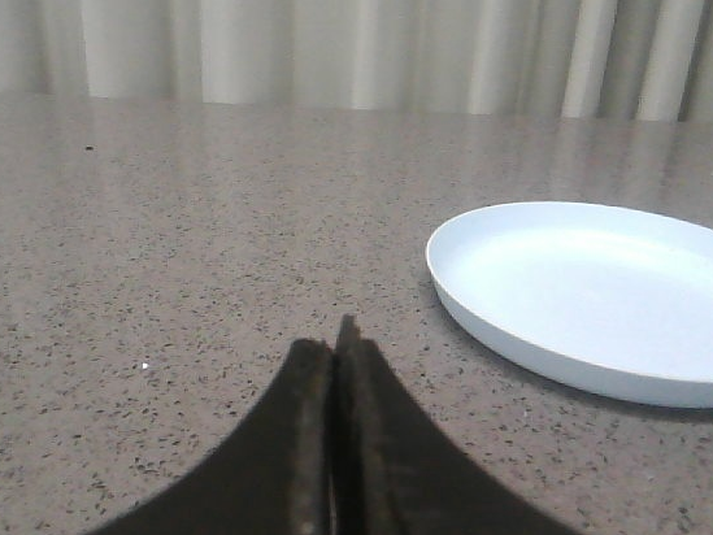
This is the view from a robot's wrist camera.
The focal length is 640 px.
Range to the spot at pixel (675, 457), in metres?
It's about 0.229 metres away.

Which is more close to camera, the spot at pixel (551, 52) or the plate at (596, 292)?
Closer: the plate at (596, 292)

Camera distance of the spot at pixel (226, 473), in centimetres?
7.3 centimetres or so.

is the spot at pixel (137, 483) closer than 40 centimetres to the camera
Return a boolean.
true

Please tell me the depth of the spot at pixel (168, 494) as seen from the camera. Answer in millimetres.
68 millimetres, roughly.

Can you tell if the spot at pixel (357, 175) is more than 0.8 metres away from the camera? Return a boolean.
false

